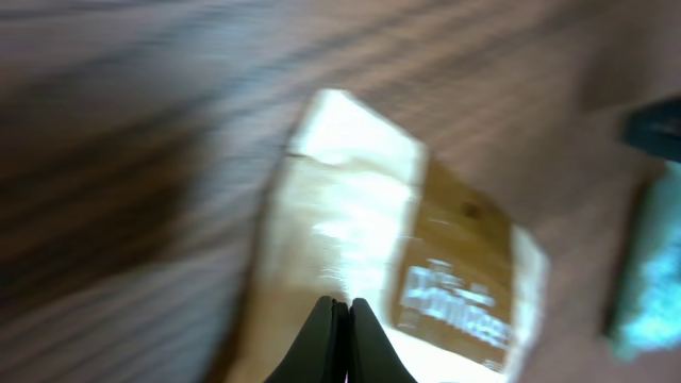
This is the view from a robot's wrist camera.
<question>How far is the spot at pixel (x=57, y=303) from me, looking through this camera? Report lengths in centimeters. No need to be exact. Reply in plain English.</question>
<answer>From where the picture was taken, the spot at pixel (x=57, y=303) is about 10 centimeters away.</answer>
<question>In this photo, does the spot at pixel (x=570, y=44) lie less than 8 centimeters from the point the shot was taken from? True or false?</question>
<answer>False</answer>
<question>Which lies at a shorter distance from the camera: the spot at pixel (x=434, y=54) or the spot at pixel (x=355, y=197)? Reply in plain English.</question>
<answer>Measured from the camera, the closer of the spot at pixel (x=434, y=54) and the spot at pixel (x=355, y=197) is the spot at pixel (x=355, y=197).</answer>
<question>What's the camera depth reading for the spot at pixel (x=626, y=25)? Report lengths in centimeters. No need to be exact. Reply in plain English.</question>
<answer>The camera is separated from the spot at pixel (x=626, y=25) by 19 centimeters.</answer>
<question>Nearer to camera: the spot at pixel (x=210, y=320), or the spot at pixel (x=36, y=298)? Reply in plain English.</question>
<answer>In the comparison between the spot at pixel (x=210, y=320) and the spot at pixel (x=36, y=298), the closer to the camera is the spot at pixel (x=36, y=298).</answer>
